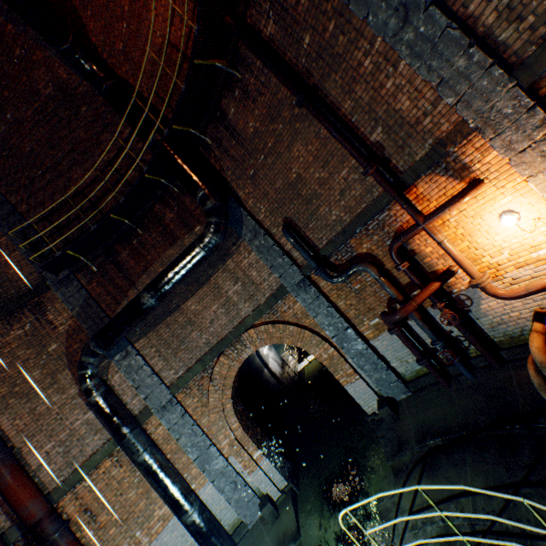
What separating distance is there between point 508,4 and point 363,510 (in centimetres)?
923

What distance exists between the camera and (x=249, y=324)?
8.48m

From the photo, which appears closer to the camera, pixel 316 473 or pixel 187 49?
pixel 187 49

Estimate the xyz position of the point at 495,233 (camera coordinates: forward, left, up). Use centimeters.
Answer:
(493, -401, 72)

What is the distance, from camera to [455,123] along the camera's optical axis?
173 inches

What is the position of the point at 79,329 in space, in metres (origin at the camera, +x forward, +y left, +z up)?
(8.34, 5.91, -1.73)

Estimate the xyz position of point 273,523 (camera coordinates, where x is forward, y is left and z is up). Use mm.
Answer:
(7484, -12, -6865)

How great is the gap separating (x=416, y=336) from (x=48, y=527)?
31.2 ft

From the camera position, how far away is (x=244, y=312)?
8.59 m

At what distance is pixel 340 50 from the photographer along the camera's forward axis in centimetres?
495

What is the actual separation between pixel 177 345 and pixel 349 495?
6.26 m

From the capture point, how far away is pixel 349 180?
20.4ft

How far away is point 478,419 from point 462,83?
622 centimetres

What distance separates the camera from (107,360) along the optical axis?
326 inches

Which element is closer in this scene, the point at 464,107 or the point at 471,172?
the point at 464,107

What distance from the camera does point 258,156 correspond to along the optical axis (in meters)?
7.27

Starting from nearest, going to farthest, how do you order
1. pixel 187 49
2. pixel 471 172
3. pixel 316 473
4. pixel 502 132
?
pixel 502 132
pixel 471 172
pixel 187 49
pixel 316 473

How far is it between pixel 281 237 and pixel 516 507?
267 inches

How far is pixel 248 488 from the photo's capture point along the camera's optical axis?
795 cm

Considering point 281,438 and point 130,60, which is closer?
point 130,60

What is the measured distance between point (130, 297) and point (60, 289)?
2.01m

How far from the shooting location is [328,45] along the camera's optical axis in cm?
505

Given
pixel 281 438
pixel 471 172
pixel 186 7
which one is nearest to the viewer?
pixel 471 172
